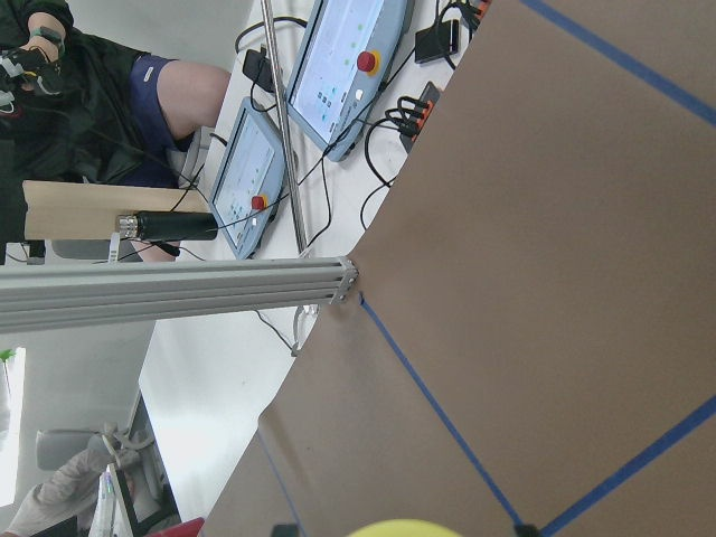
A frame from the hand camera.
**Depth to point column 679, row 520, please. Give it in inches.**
16.4 inches.

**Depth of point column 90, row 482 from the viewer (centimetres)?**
266.3 centimetres.

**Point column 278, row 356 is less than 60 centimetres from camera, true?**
No.

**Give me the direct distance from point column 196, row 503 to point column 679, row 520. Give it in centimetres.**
132.9 centimetres.

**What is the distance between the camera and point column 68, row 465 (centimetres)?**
262.3 centimetres.

